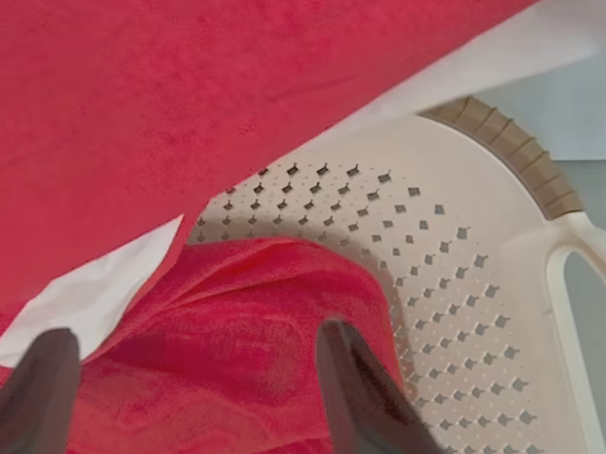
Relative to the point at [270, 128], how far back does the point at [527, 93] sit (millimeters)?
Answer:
About 145 millimetres.
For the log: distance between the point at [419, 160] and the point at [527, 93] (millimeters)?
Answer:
Best guess: 76 millimetres.
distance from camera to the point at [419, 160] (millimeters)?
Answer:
Roughly 228 millimetres from the viewpoint.
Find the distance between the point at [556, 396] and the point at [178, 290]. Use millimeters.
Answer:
My estimate is 134 millimetres.
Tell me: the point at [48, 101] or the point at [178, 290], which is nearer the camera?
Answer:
Closer: the point at [48, 101]
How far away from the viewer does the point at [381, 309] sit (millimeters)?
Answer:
256 millimetres, roughly.
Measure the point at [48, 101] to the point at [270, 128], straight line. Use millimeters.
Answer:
About 45 millimetres apart.
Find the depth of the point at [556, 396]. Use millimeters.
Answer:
219 millimetres from the camera.
